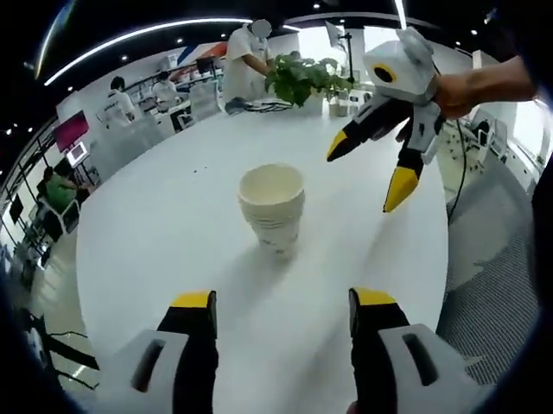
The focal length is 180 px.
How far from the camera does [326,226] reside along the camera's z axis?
28.9cm

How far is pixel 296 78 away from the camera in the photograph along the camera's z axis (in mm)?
603

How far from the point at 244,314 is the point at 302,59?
0.88 meters

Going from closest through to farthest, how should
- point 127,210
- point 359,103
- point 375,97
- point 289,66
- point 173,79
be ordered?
point 375,97 < point 127,210 < point 289,66 < point 359,103 < point 173,79

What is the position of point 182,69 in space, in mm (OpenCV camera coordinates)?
(-2603, -3627, 3280)

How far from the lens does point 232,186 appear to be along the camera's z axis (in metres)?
0.40

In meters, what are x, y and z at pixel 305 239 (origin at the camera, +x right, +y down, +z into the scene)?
(0.037, 0.050, 0.275)

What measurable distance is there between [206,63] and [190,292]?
13.590 feet

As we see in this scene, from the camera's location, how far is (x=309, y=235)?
280mm

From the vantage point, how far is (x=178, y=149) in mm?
652

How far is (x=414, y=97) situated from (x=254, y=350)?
1.106ft

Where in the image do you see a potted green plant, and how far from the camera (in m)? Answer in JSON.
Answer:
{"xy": [301, 79], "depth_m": 0.601}

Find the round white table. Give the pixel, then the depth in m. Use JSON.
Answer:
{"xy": [173, 224], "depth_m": 0.327}

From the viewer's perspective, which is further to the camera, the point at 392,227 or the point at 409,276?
the point at 392,227

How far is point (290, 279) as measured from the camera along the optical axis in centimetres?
23.0

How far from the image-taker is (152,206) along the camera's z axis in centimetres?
38.3

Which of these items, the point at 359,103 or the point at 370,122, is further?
the point at 359,103

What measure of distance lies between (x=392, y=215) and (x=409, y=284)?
13.5 centimetres

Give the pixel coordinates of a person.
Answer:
(244,59)

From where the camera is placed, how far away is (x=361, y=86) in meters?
2.66
